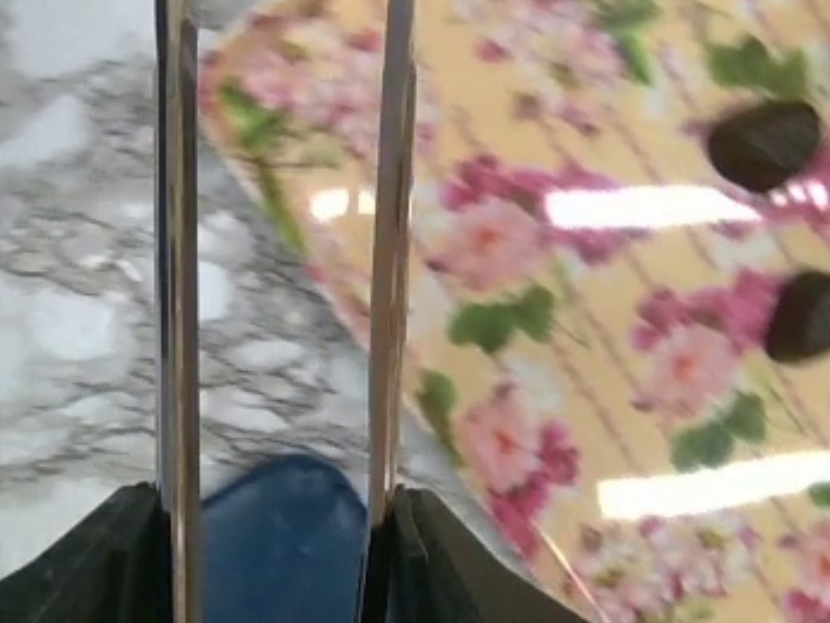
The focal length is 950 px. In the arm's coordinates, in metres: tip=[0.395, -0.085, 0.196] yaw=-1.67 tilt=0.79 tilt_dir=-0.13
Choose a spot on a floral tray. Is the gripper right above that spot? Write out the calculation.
Floral tray: pixel (737, 508)
Spot straight below the gripper: (283, 399)
Gap right in the picture ≈ 0.161 m
Gap up in the picture ≈ -0.038 m
Picture right, in the arm's axes = (cos(yaw), sin(yaw)) = (cos(-1.67), sin(-1.67)) = (-0.099, -0.995)
Picture up, in the arm's axes = (-sin(yaw), cos(yaw)) = (0.995, -0.099)
Move = gap right * picture right + gap up * picture up = 0.161 * (-0.099, -0.995) + (-0.038) * (0.995, -0.099) = (-0.054, -0.156) m
Target = tip + move = (0.395, -0.085) + (-0.054, -0.156) = (0.341, -0.241) m
Distance to move = sqrt((-0.054)^2 + (-0.156)^2) = 0.165 m
Lined up (within 0.02 m)? 0.165 >= 0.02, so no
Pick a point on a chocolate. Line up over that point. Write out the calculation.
Chocolate: pixel (823, 311)
Spot straight below the gripper: (283, 399)
Gap right in the picture ≈ 0.177 m
Gap up in the picture ≈ 0.031 m
Picture right, in the arm's axes = (cos(yaw), sin(yaw)) = (cos(-1.67), sin(-1.67)) = (-0.099, -0.995)
Picture up, in the arm's axes = (-sin(yaw), cos(yaw)) = (0.995, -0.099)
Move = gap right * picture right + gap up * picture up = 0.177 * (-0.099, -0.995) + 0.031 * (0.995, -0.099) = (0.013, -0.179) m
Target = tip + move = (0.395, -0.085) + (0.013, -0.179) = (0.408, -0.264) m
Distance to move = sqrt(0.013^2 + (-0.179)^2) = 0.179 m
Already lined up (within 0.02 m)? 0.179 >= 0.02, so no
